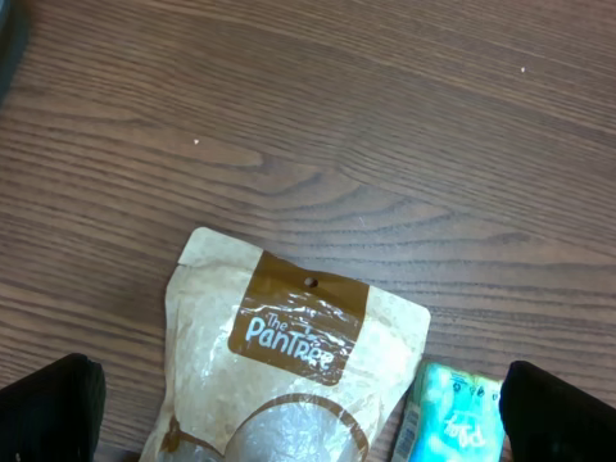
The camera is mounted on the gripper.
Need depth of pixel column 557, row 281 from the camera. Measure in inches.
Maybe 11.1 inches.

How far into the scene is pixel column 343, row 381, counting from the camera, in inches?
The depth is 9.2 inches.

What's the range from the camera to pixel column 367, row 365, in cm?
Its depth is about 23.9 centimeters.

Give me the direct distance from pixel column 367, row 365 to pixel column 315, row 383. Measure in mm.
Estimated: 32 millimeters.

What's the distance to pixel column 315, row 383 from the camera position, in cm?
It's about 23.0 centimeters away.

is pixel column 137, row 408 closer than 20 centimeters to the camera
no

